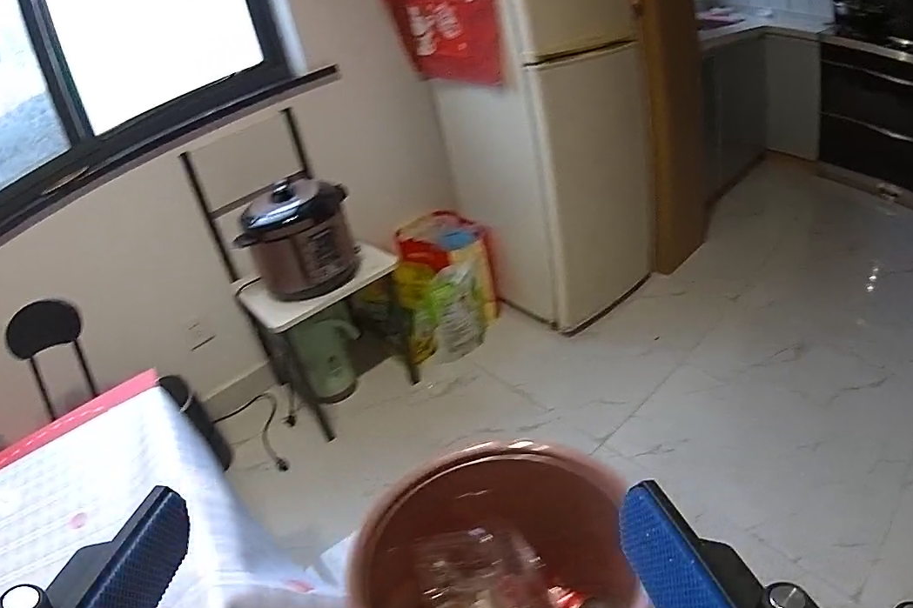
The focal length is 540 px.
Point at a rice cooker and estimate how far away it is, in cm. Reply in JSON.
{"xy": [298, 240], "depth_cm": 124.2}
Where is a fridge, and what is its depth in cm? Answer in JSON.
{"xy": [550, 150], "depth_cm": 129.0}
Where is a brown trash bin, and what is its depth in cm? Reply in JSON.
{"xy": [555, 495], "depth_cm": 48.0}
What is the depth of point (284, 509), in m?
1.368
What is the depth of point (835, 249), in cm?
164.5
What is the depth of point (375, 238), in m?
1.817
